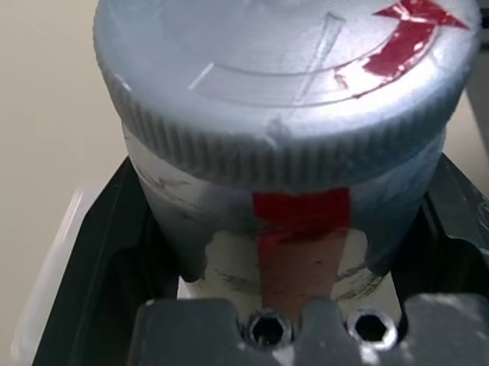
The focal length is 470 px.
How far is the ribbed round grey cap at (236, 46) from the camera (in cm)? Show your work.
Physical size: about 5.8 cm
Opposite edges: (95, 46), (476, 46)
Size in pixels = 476 - 95 = 381 px
Distance from the camera = focal length * physical size / size in pixels = 470 * 5.8 / 381 = 7.2 cm
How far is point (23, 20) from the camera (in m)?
0.43
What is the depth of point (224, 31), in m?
0.07
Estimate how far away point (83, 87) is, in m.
0.37
